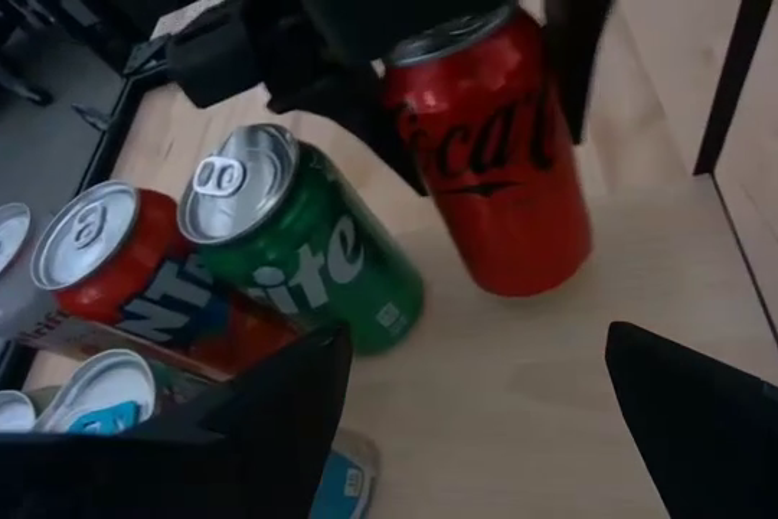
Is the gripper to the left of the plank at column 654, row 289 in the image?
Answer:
yes
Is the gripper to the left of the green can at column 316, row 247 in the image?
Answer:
no
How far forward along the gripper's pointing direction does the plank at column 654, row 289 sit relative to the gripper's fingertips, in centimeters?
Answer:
11.5 cm
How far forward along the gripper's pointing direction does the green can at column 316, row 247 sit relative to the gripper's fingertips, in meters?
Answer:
0.071 m
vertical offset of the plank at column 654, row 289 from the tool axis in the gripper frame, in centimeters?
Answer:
down 3.4 cm
